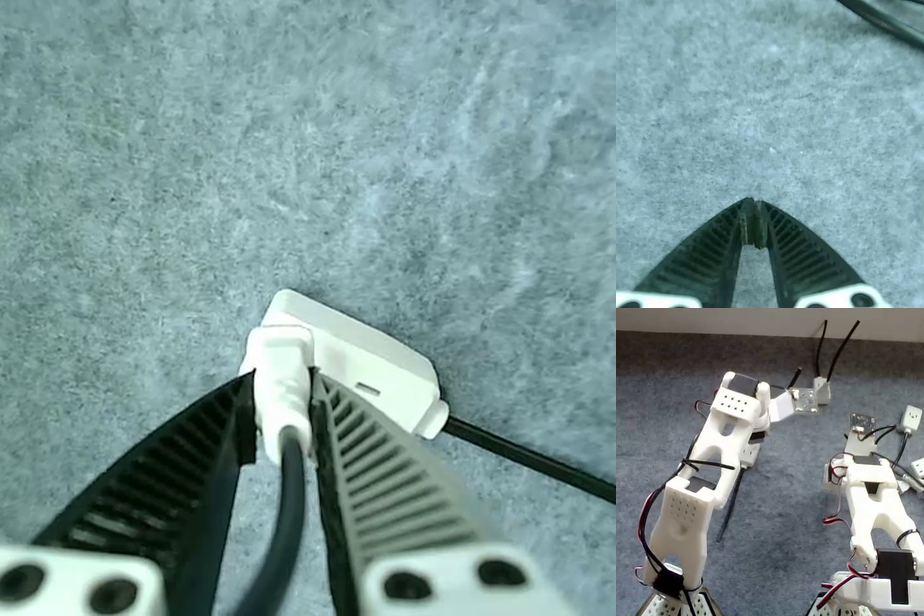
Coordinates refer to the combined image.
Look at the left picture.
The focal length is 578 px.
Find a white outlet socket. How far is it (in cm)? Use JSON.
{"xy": [367, 366], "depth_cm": 14.5}
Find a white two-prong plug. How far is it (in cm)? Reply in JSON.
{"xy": [280, 366], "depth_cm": 12.7}
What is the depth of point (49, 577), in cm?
7.2
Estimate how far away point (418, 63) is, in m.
0.14
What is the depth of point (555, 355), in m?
0.16
